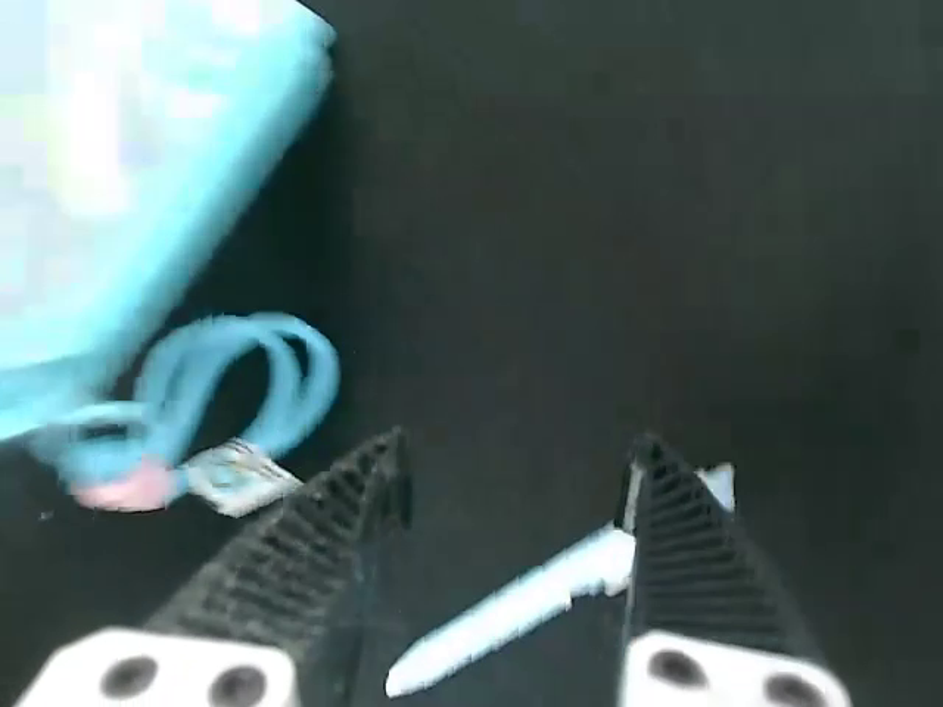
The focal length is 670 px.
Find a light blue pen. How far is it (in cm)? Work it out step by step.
Location: (531, 604)
Opposite edges: (495, 590), (522, 636)
Size in the image = √((522 - 495)² + (636 - 590)²) = 53 px
Physical size ≈ 1.9 cm
Depth = focal length · physical size / size in the image = 670 · 1.9 / 53 = 24.0 cm
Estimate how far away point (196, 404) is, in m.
0.25
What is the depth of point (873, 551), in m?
0.25
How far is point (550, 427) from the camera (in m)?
0.25
